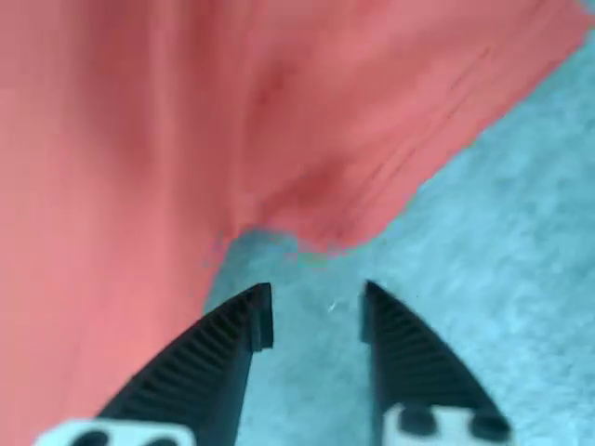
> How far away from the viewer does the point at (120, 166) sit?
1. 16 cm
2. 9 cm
1
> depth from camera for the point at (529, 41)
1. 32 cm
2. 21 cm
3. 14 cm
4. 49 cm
3
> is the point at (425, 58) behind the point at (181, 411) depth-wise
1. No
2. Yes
2
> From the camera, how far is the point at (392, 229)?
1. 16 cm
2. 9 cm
1
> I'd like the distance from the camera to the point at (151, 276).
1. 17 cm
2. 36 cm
1
